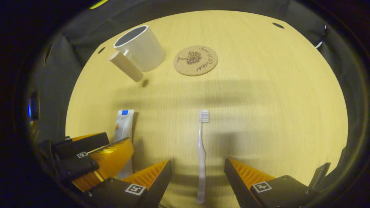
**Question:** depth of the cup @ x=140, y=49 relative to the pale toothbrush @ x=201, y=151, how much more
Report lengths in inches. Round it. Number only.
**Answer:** 1

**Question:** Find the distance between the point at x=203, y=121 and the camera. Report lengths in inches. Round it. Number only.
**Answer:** 6

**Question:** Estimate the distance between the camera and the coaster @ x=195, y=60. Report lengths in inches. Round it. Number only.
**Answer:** 8

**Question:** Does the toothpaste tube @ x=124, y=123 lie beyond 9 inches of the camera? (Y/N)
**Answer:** N

